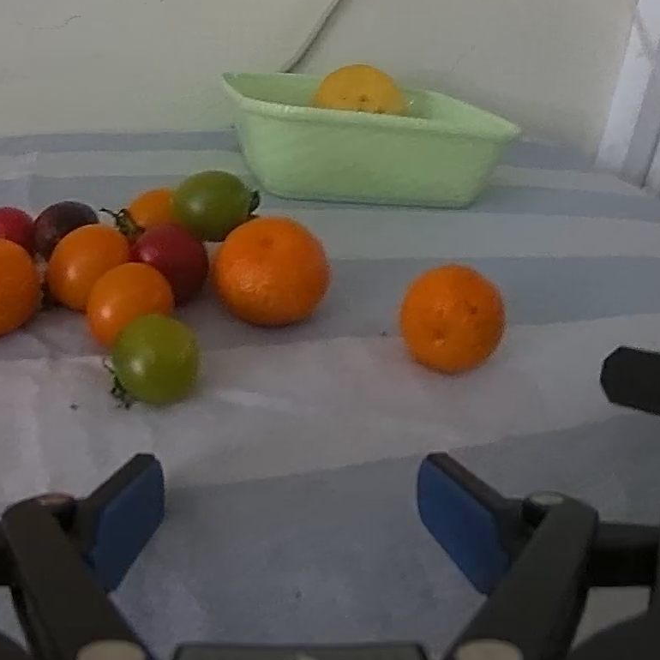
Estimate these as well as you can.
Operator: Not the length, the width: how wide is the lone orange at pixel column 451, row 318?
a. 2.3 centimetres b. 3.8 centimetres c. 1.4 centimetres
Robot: b. 3.8 centimetres
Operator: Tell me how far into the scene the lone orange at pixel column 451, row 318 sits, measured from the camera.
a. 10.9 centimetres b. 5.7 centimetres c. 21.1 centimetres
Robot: c. 21.1 centimetres
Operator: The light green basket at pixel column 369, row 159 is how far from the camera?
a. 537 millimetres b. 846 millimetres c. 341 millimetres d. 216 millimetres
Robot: c. 341 millimetres
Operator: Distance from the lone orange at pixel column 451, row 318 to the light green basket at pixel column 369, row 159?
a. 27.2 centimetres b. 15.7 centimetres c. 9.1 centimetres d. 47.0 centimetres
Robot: b. 15.7 centimetres
